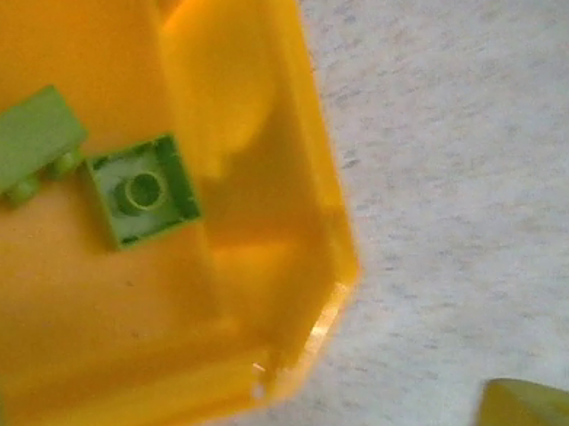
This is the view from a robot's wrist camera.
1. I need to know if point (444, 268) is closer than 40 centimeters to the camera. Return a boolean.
true
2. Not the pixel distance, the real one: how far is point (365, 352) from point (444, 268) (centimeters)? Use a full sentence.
The direct distance between point (365, 352) and point (444, 268) works out to 6.1 centimeters.
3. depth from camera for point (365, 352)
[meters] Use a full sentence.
The z-distance from the camera to point (365, 352) is 0.250 meters.
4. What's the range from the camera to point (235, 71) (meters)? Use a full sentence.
From the lens, point (235, 71) is about 0.176 meters away.
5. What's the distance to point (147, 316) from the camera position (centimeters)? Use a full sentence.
From the viewpoint of this photo, point (147, 316) is 19.9 centimeters away.
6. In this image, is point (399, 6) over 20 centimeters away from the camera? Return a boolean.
true
